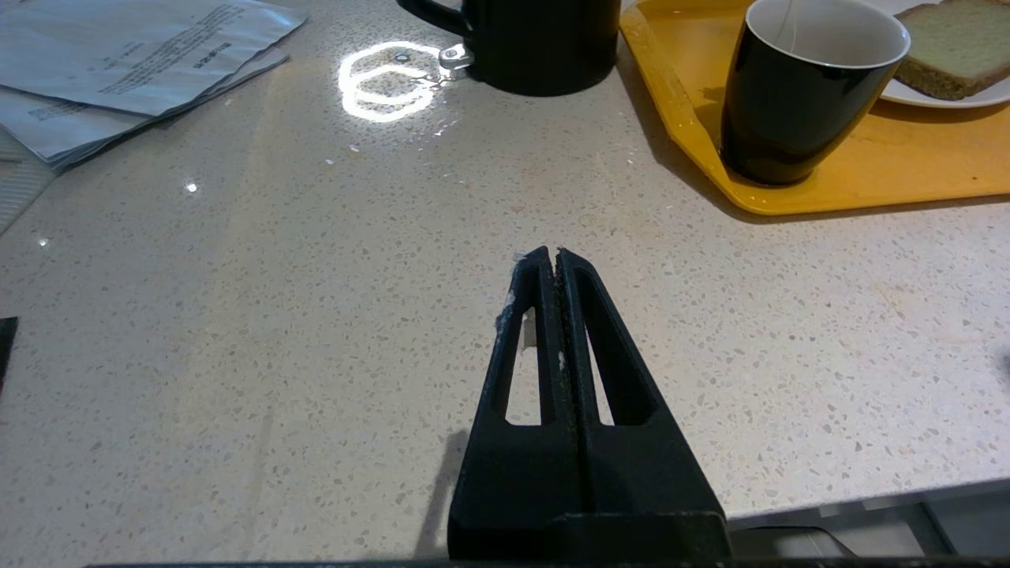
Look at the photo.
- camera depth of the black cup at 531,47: 15.6 in
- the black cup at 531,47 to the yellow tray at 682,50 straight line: 6.3 in
